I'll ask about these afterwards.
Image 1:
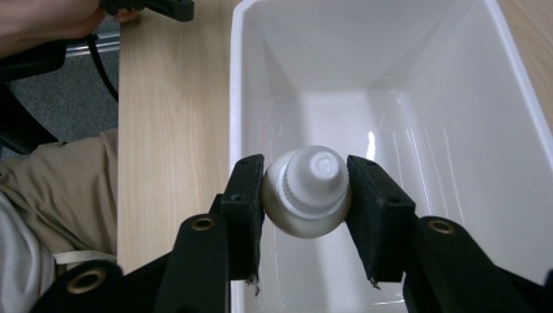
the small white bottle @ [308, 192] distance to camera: 3.2 inches
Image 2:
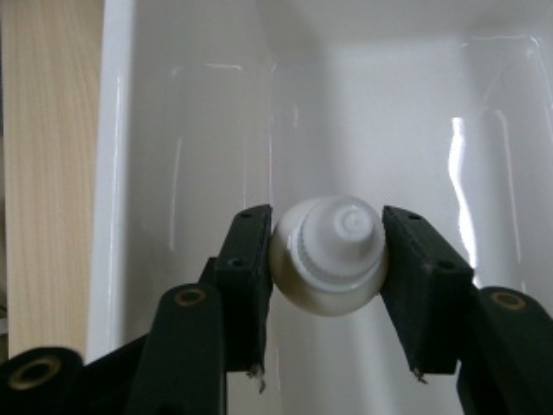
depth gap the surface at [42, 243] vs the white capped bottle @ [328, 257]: 5.5 inches
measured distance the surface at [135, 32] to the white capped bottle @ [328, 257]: 2.6 inches
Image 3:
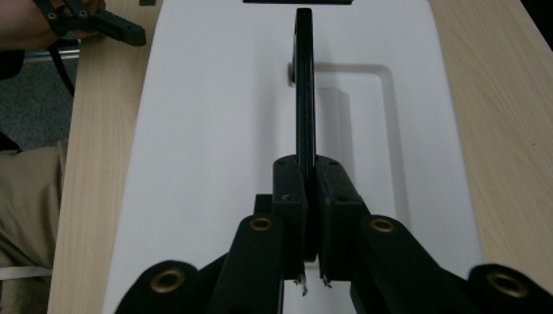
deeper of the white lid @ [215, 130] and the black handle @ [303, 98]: the white lid
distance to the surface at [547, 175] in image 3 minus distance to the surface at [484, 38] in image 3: -2.6 inches
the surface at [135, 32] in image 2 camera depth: 3.3 inches
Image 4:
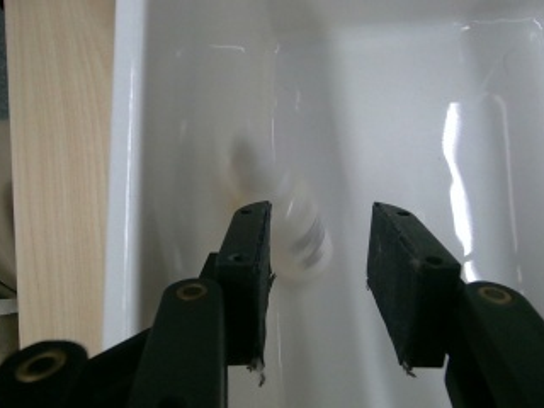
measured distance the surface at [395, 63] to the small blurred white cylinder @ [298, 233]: 4.2 inches
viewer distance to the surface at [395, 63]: 7.9 inches
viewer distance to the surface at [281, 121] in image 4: 8.1 inches
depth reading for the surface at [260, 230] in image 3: 2.7 inches
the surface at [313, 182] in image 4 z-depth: 7.8 inches
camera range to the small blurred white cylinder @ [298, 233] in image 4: 7.7 inches
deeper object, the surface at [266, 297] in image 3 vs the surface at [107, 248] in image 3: the surface at [107, 248] in image 3
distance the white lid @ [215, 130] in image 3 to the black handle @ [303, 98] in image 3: 2.8 inches
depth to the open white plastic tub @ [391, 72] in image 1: 10.9 inches
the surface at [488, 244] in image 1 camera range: 8.4 inches
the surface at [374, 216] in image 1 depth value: 3.0 inches
